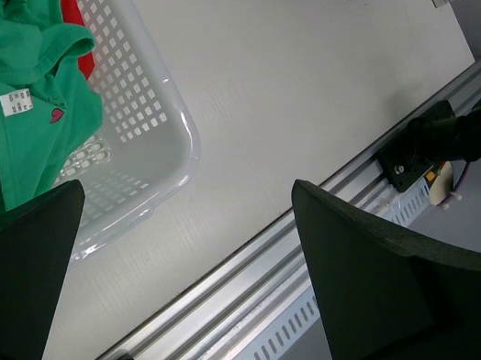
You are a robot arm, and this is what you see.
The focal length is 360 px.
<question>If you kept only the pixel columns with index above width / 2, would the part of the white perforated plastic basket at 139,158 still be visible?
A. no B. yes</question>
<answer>A</answer>
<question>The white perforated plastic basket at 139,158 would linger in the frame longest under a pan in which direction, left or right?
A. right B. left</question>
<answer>B</answer>
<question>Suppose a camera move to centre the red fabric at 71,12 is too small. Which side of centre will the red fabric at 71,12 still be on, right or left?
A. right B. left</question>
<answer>B</answer>
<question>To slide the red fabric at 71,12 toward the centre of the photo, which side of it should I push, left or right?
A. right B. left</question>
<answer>B</answer>
